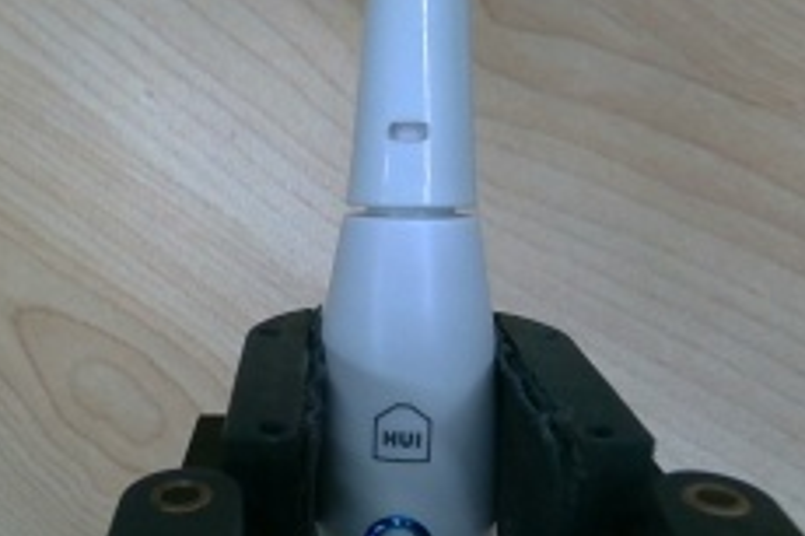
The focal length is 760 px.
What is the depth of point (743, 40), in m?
0.164
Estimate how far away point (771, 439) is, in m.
0.147
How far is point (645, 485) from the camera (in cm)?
7.2
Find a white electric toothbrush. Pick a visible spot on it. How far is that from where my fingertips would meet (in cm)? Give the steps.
Where the fingertips would meet: pixel (394, 369), depth ≈ 11.2 cm
White electric toothbrush: pixel (404, 320), depth ≈ 8.8 cm
Forward = object depth - fingertip depth = 8.8 - 11.2 = -2.4 cm
Right of the fingertips ≈ -0.1 cm
Down from the fingertips ≈ -0.7 cm
Straight-line distance = √(forward² + right² + down²) = √((-2.4)² + (-0.1)² + (-0.7)²) = 2.5 cm
